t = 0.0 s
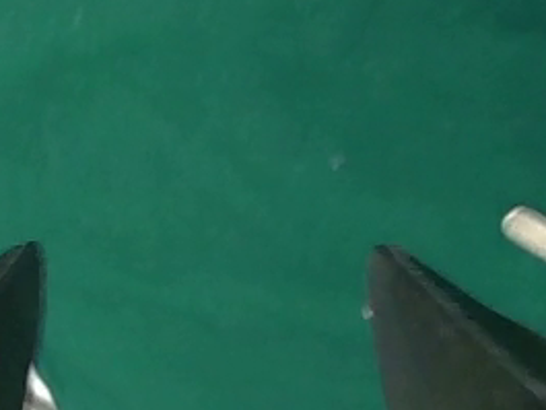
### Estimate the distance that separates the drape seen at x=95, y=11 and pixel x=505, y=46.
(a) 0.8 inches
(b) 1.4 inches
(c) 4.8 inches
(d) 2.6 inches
c

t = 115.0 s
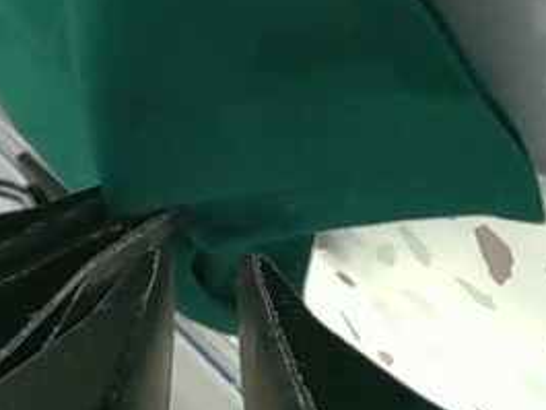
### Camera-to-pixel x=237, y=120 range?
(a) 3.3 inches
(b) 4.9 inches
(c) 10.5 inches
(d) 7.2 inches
d

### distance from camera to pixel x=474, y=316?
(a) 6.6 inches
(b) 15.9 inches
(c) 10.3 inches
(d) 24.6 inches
c

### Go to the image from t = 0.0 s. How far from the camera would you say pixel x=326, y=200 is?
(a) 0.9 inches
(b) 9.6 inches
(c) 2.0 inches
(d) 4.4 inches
b

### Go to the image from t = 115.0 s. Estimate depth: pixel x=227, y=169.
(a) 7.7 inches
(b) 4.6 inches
a

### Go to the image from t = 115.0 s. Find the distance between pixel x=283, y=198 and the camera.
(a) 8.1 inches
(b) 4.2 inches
a

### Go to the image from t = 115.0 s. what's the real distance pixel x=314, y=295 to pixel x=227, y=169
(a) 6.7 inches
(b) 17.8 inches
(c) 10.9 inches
a

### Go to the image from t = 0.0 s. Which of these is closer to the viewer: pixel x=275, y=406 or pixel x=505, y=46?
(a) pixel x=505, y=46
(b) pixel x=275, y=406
a

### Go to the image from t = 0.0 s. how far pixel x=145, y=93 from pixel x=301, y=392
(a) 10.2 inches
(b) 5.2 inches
b

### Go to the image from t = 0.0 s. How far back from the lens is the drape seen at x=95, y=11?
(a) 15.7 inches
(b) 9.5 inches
b

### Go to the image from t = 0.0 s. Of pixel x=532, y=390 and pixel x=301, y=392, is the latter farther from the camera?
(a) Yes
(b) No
a

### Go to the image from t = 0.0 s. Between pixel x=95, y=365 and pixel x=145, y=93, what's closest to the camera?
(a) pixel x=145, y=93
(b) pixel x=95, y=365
a

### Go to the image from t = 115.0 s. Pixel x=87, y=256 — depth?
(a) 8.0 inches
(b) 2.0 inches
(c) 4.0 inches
a

